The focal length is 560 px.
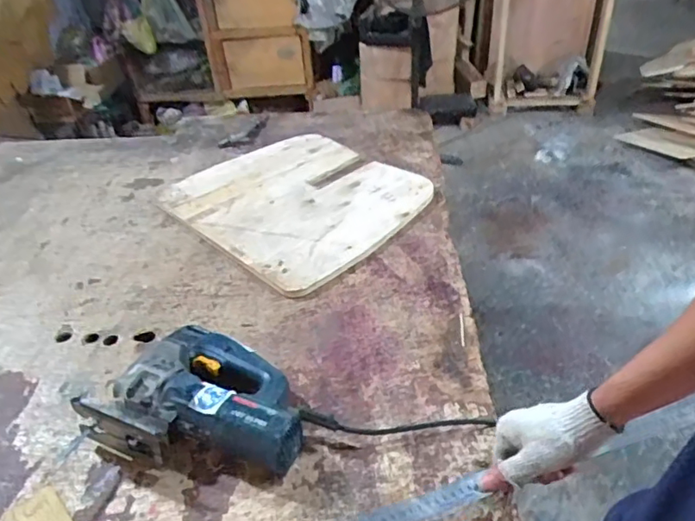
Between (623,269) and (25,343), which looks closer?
(25,343)

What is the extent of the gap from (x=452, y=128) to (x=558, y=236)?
711 mm

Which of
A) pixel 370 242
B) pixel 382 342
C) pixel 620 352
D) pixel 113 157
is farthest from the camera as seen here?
pixel 620 352

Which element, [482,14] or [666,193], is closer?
[666,193]

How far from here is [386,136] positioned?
1.257 meters

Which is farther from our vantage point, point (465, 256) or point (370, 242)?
point (465, 256)

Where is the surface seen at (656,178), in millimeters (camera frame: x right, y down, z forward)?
(1181, -311, 2150)

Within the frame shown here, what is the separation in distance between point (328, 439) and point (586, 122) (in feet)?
7.246

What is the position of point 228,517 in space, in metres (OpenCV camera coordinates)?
(-0.128, 0.276, 0.606)

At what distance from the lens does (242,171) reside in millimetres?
1161

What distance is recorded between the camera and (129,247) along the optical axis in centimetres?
101.6

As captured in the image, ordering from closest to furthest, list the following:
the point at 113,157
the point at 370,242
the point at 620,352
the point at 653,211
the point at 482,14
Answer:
the point at 370,242 → the point at 113,157 → the point at 620,352 → the point at 653,211 → the point at 482,14

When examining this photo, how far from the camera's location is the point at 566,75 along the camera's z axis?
2519 millimetres

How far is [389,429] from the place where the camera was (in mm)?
664

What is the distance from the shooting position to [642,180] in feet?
7.062

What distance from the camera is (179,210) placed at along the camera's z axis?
1.067 meters

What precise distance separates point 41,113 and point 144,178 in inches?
62.10

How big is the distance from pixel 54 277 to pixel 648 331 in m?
1.560

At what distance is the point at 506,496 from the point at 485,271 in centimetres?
139.1

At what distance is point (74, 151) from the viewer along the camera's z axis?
136.0cm

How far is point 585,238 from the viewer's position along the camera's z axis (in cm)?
201.2

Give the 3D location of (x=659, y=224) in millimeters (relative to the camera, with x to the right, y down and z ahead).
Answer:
(1101, -126, 1988)

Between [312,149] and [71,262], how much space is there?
20.63 inches
